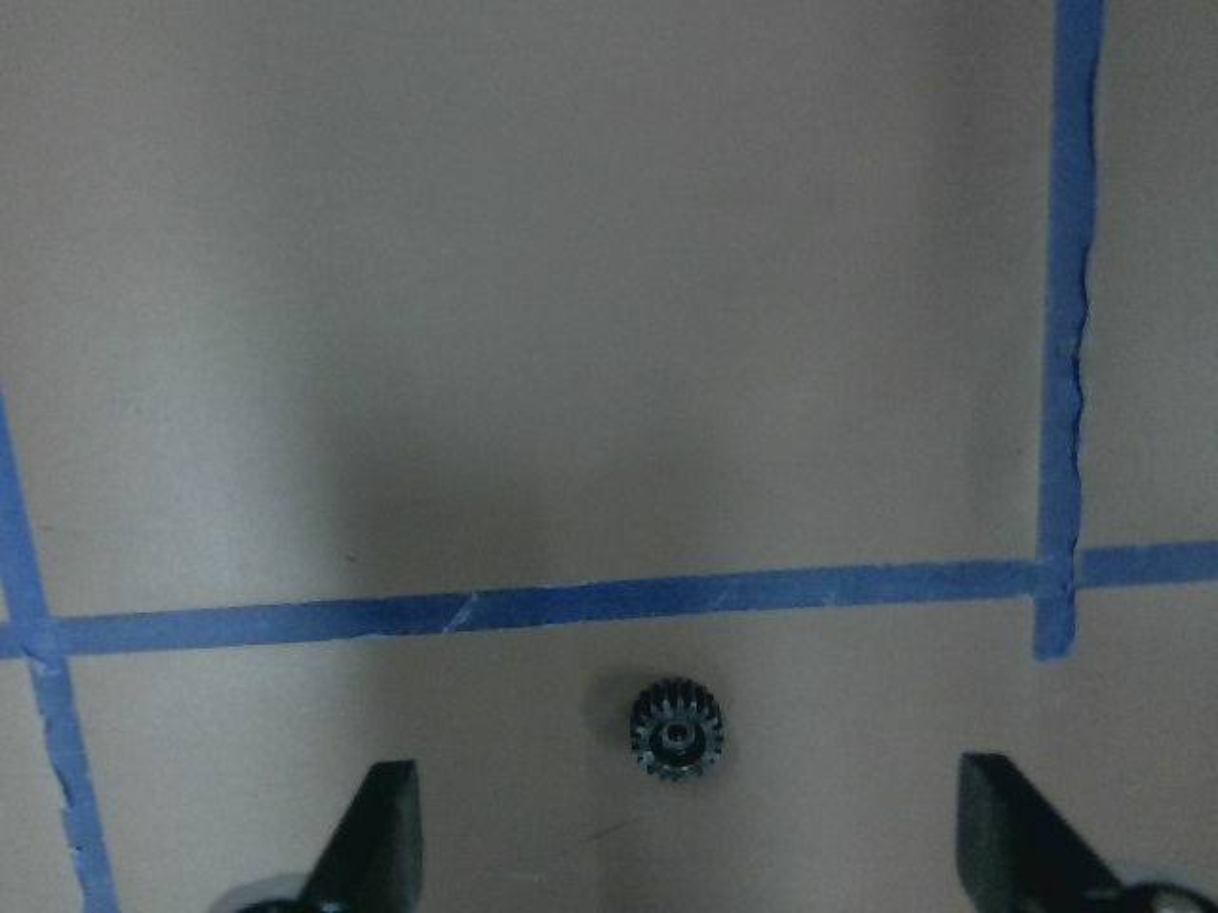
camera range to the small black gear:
8.3 inches.
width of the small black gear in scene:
0.9 inches.
